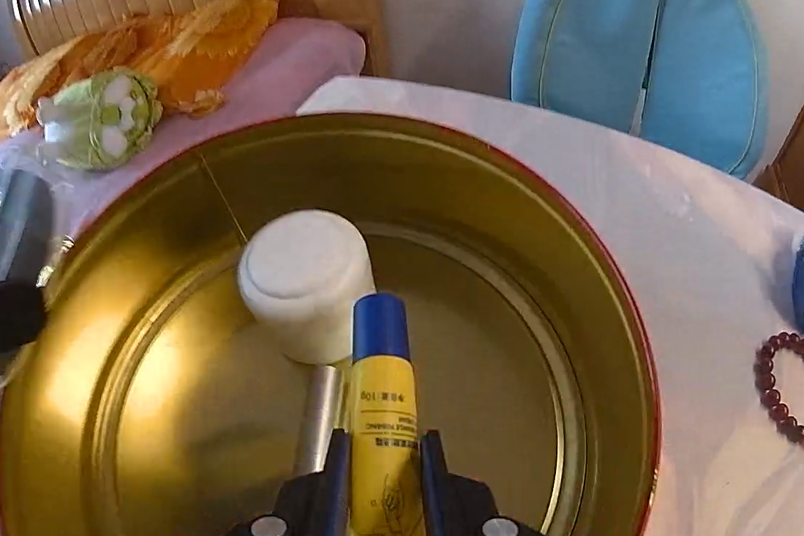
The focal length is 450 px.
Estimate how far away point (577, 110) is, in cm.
59.0
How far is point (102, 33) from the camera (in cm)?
104.5
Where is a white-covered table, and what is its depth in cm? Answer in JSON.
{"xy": [712, 252], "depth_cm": 23.7}
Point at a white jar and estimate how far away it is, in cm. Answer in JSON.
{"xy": [304, 290], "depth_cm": 17.8}
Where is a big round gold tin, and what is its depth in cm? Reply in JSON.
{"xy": [494, 195], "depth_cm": 19.3}
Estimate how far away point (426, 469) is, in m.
0.107
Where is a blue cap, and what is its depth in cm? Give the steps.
Location: (382, 328)
Opposite edges: (353, 328), (406, 326)
Span in the image = sqrt((406 - 353)^2 + (328 - 326)^2) = 53 px
Physical span: about 1.7 cm
Depth = focal length * physical span / span in the image = 450 * 1.7 / 53 = 14.4 cm
